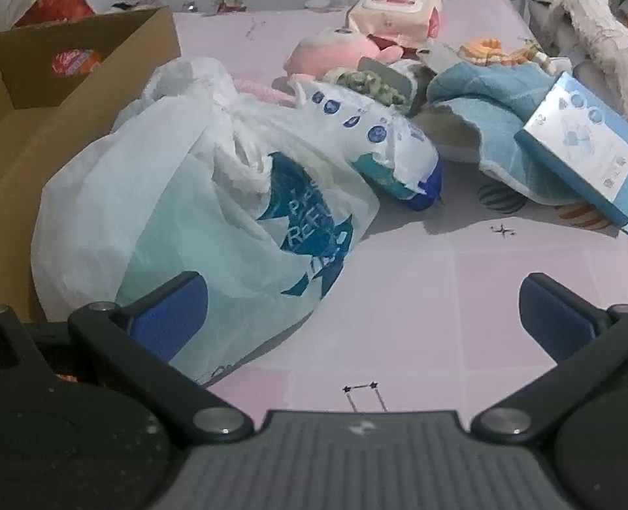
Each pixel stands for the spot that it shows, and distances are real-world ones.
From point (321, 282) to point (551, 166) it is 19 cm.
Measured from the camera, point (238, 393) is 27 cm away.
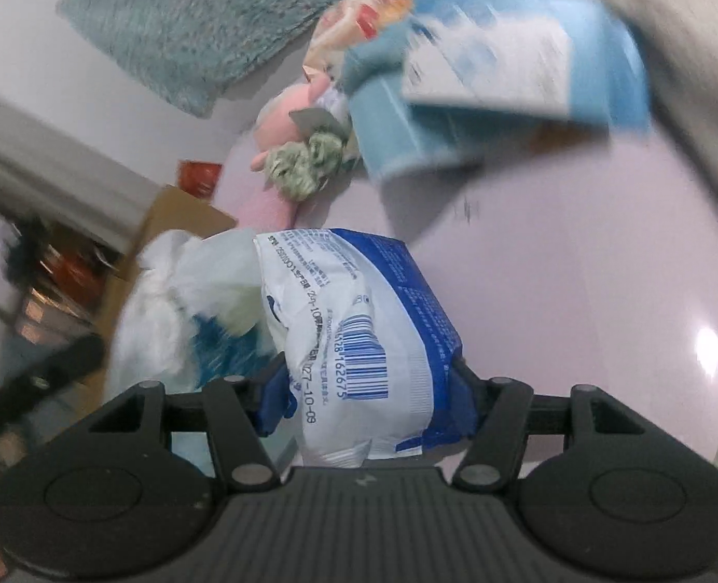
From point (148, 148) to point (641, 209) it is 203 cm.
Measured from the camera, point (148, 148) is 163 cm away.
